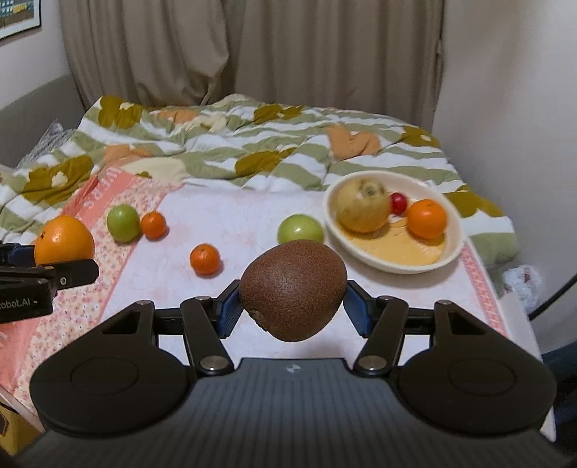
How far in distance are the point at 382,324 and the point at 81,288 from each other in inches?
14.18

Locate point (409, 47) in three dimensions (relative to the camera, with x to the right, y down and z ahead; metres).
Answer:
(0.618, -0.916, 1.100)

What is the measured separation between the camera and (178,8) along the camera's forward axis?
91.3cm

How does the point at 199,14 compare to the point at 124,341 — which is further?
the point at 199,14

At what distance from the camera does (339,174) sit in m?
0.830

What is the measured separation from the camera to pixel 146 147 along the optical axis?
2.879 ft

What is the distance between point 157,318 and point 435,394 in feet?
0.295

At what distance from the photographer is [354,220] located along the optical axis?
0.323m

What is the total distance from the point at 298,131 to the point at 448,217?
30.76 inches

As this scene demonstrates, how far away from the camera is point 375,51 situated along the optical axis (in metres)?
1.149

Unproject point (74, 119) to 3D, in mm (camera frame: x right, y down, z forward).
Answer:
(-1321, -622, 1151)

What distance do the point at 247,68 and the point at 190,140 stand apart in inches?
23.85

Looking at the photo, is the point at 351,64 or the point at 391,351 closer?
the point at 391,351

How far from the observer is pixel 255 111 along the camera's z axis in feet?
3.702

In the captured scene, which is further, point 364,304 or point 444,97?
point 444,97

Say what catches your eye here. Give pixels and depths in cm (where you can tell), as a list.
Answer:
- cream bowl [452, 248]: 30.1 cm
- floral tablecloth [252, 223]: 36.5 cm
- yellowish pear [362, 207]: 31.4 cm
- rumpled striped quilt [252, 151]
- brown kiwi [293, 290]: 11.5 cm
- small red fruit [399, 202]: 36.5 cm

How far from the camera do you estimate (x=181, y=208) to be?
1.275ft

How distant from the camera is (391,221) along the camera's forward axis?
0.365m
